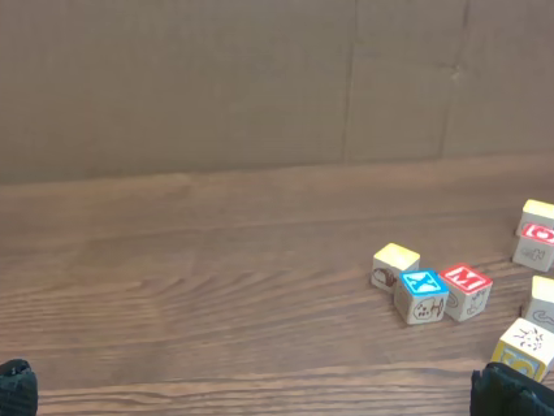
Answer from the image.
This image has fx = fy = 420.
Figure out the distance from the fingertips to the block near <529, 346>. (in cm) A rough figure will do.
26 cm.
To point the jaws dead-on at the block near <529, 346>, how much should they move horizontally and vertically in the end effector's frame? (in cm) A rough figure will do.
18 cm right and 11 cm down.
